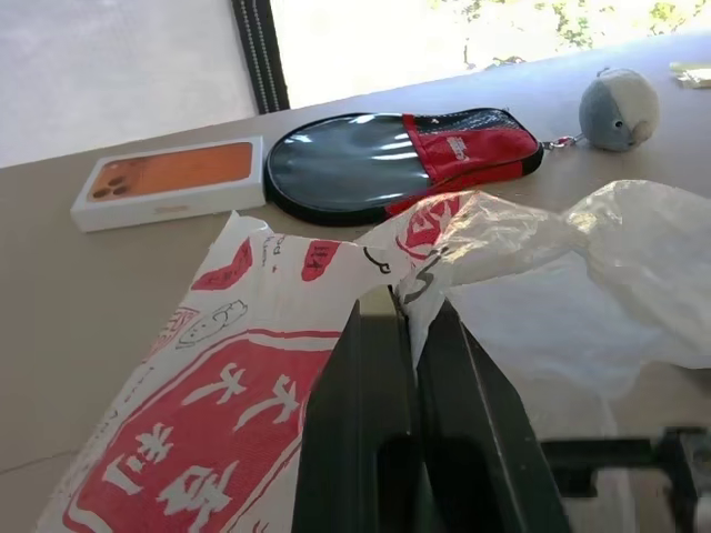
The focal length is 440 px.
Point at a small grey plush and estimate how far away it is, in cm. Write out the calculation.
Pixel: (618, 110)
Edge pixels: (613, 152), (625, 69)
Apparent size = sqrt((625 - 613)^2 + (152 - 69)^2) = 84 px
Actual size ≈ 7.4 cm
Depth = focal length * actual size / apparent size = 440 * 7.4 / 84 = 38.8 cm
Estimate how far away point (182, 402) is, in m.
0.135
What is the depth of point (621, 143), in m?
0.413
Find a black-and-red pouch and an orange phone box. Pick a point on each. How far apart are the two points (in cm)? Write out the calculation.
Black-and-red pouch: at (389, 161), depth ≈ 43.3 cm
Orange phone box: at (172, 183), depth ≈ 42.6 cm
Difference across the image ≈ 21.3 cm
Depth difference = 43.3 - 42.6 = 0.7 cm
Straight-line distance = sqrt(difference across the image^2 + depth difference^2) = sqrt(21.3^2 + 0.7^2) = 21.3 cm
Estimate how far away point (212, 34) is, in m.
0.752
